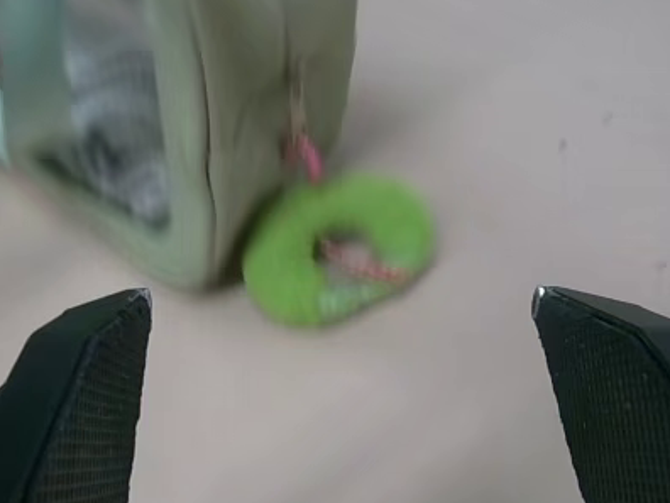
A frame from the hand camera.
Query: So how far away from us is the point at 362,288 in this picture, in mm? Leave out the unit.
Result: 265
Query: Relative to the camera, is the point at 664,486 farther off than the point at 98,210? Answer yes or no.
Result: No.
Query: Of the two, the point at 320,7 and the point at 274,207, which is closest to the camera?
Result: point at 320,7
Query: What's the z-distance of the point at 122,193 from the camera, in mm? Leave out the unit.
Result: 251
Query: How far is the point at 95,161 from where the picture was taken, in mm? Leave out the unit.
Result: 252
